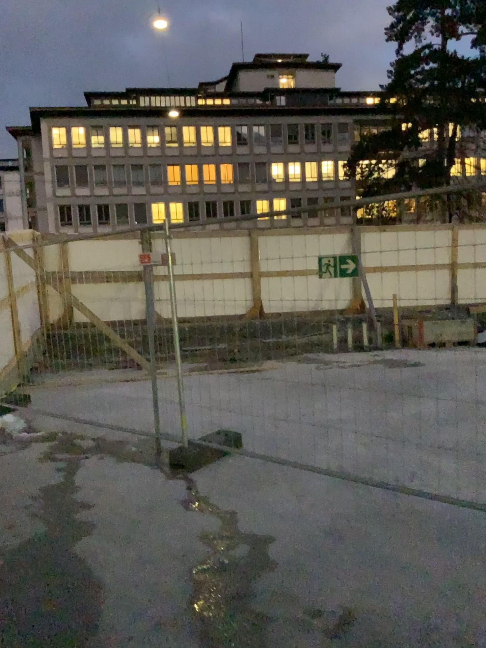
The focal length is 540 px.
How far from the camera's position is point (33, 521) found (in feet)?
11.2

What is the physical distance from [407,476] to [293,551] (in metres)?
1.17

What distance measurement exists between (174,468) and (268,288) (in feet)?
5.24

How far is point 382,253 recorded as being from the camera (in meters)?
3.24

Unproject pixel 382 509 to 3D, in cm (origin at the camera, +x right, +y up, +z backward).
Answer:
(89, -122, -340)

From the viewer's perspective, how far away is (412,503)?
3.43 metres

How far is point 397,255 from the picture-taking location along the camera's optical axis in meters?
3.17

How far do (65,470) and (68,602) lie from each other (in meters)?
1.80

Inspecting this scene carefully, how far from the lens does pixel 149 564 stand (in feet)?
9.35

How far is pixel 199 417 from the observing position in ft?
14.8

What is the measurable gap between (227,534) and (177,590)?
0.59 metres

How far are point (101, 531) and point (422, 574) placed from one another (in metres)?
1.83

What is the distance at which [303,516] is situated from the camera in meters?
3.33

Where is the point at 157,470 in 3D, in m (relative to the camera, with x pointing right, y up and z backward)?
(-0.66, -1.20, -4.18)

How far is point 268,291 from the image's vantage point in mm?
3848

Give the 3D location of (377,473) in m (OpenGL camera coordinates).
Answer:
(0.96, -1.11, -3.81)

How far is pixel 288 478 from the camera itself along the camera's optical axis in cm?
392
